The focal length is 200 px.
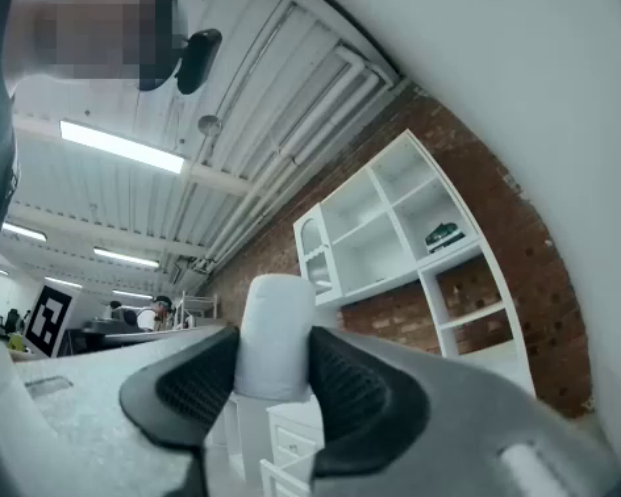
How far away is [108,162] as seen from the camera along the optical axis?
1.552m

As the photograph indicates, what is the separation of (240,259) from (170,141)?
81.92 inches

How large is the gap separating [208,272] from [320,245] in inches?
131.79

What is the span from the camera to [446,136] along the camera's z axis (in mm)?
1078

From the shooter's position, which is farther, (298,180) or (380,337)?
(298,180)

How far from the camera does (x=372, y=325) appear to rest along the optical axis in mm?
1299

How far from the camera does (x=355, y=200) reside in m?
1.423

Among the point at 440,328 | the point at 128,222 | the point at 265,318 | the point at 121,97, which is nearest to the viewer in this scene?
the point at 265,318

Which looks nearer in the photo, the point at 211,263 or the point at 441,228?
the point at 441,228

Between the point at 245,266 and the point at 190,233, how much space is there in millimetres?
1259

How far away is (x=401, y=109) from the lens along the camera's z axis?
4.372 ft

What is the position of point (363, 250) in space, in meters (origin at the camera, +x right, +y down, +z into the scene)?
(0.363, 0.016, 1.373)

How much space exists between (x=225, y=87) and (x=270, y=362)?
2018mm

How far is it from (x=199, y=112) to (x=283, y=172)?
3.359ft

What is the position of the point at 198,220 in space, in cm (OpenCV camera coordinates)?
(-180.9, -44.0, 288.9)

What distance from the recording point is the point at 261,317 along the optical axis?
9.9cm

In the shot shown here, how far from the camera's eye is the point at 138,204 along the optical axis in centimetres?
227.7

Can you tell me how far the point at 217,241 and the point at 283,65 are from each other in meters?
2.416

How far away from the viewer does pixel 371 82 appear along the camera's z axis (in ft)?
3.900

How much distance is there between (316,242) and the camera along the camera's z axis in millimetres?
1387

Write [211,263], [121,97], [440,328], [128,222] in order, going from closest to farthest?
[440,328] → [121,97] → [128,222] → [211,263]

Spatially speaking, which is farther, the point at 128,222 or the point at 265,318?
the point at 128,222

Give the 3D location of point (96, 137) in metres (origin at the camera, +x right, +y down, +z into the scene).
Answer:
(-1.768, -0.915, 0.949)
